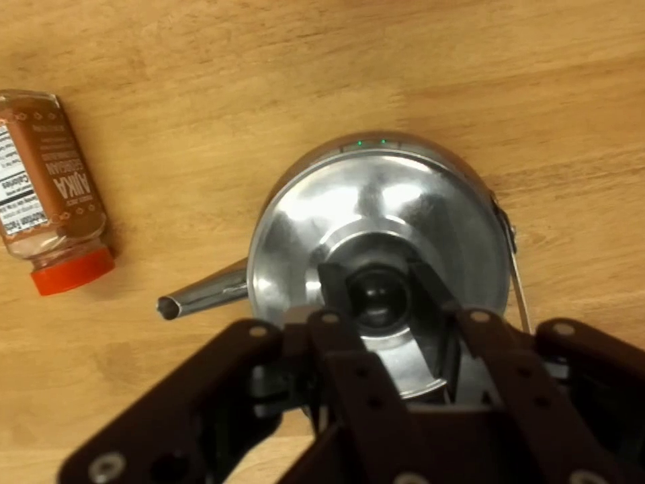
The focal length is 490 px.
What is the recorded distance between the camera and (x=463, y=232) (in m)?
0.180

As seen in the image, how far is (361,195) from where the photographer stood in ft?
0.579

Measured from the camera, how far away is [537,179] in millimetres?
260

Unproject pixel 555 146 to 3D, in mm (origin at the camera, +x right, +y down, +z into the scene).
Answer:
(117, -48, 255)

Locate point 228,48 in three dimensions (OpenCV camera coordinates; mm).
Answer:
(-50, -103, 260)

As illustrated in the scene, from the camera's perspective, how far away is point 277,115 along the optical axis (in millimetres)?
266

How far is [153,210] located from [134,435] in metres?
0.222

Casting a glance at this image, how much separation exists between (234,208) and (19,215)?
4.44 inches

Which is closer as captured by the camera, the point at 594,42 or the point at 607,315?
the point at 594,42

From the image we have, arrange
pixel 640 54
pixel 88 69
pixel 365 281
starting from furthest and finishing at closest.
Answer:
1. pixel 88 69
2. pixel 640 54
3. pixel 365 281

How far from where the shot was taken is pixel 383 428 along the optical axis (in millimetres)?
81

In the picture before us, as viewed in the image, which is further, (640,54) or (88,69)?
(88,69)

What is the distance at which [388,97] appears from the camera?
25.8 cm

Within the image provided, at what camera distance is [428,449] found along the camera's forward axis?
2.99 inches

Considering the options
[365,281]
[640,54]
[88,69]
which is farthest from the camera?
[88,69]

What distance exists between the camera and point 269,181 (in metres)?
0.276

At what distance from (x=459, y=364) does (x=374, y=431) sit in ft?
0.194

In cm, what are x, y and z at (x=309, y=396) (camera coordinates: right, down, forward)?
(-0.3, 3.8, 12.0)

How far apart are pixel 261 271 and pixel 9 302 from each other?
0.229 metres

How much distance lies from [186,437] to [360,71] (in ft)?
0.704

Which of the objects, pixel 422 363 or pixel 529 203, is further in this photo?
pixel 529 203

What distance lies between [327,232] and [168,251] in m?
0.150

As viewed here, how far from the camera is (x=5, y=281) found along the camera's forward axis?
1.028 ft
